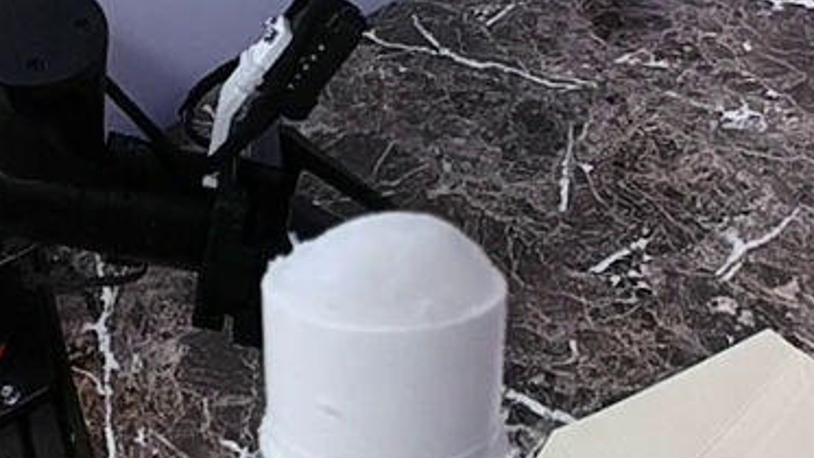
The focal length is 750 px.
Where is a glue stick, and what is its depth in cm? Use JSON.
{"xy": [382, 437], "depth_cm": 5.7}
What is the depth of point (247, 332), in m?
0.312
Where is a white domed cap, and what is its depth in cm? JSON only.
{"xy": [382, 308], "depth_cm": 5.8}
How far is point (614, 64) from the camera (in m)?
0.556
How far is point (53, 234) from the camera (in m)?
0.299
